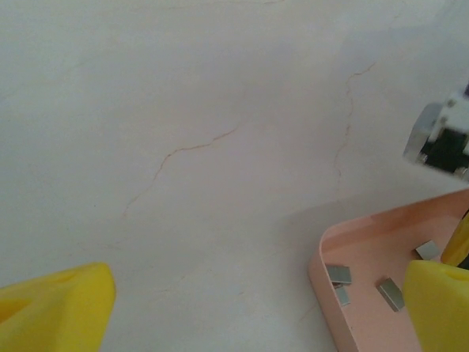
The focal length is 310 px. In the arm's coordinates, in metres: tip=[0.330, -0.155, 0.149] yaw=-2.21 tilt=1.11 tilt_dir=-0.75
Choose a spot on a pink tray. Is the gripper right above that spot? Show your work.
Pink tray: pixel (375, 244)
Going straight down, the gripper lands at: (216, 339)
Offset right in the image ≈ 0.126 m
Offset up in the image ≈ 0.071 m
Image right, in the arm's axes = (cos(yaw), sin(yaw)) = (cos(-2.21), sin(-2.21)) = (-0.597, -0.803)
Image up, in the arm's axes = (-sin(yaw), cos(yaw)) = (0.803, -0.597)
Move = offset right × image right + offset up × image up = 0.126 × (-0.597, -0.803) + 0.071 × (0.803, -0.597) = (-0.018, -0.144) m
New position = tip + move = (0.330, -0.155) + (-0.018, -0.144) = (0.312, -0.299) m
Length of the move = √((-0.018)² + (-0.144)²) = 0.145 m
Lined up (within 0.02 m)? 0.145 ≥ 0.02, so no
